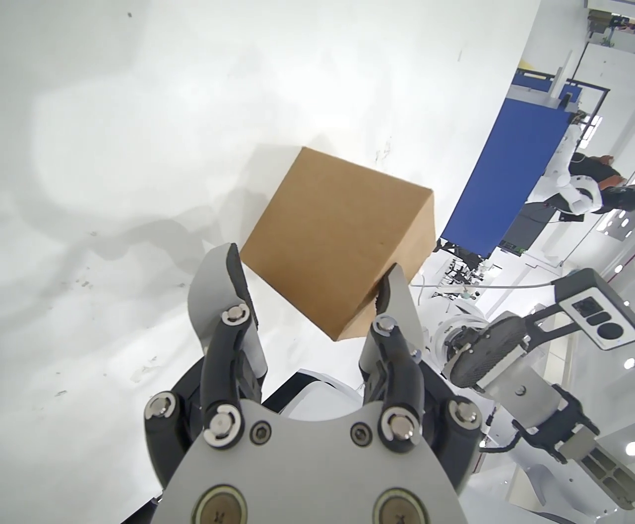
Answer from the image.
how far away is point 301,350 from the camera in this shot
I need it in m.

0.311 meters

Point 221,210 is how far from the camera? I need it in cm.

12.4 centimeters

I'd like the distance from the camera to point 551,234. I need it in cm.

553.2 centimeters

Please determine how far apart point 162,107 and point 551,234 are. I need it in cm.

821.8 centimeters

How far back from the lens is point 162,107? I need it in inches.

3.3 inches

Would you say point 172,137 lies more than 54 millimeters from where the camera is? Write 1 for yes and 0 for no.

1

